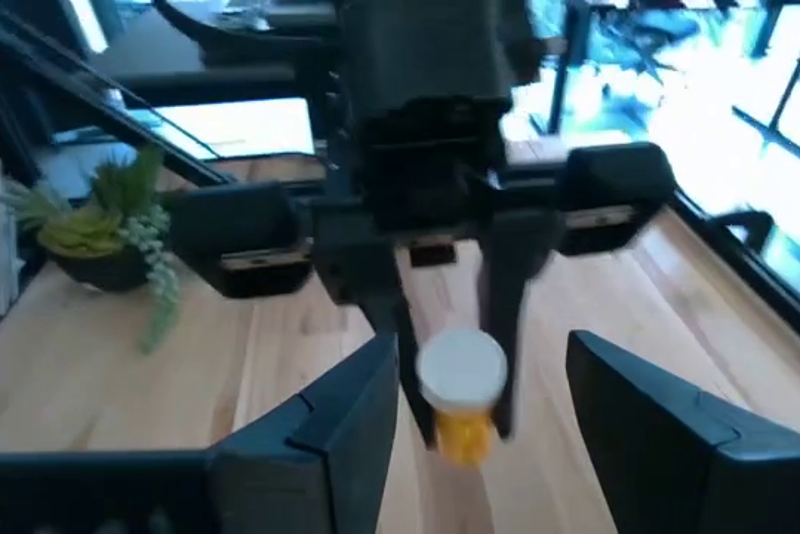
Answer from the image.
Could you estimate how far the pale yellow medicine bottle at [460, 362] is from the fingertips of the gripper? 1.1 inches.
